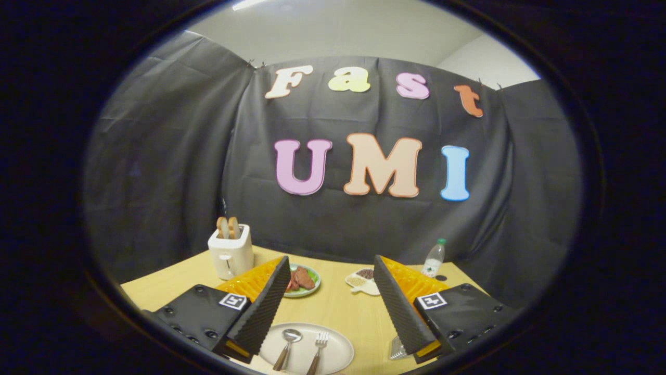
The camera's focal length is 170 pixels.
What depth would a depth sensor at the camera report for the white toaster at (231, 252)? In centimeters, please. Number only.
42.1

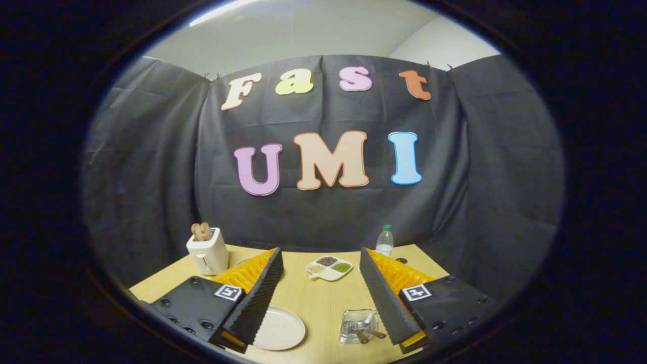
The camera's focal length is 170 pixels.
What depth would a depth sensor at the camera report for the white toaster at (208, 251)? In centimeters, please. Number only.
45.3

